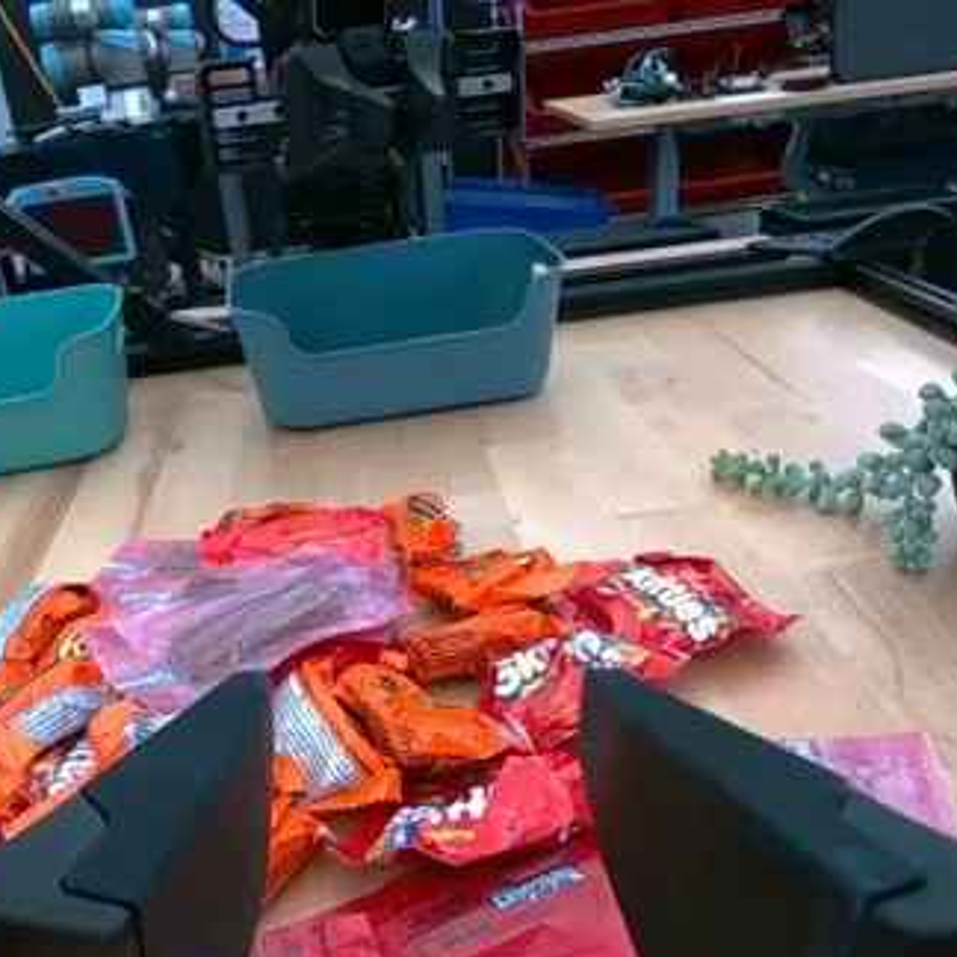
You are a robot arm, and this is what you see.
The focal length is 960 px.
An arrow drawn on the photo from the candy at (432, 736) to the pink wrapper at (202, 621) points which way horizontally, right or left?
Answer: left
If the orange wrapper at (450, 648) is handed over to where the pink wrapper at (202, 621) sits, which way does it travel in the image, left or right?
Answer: left
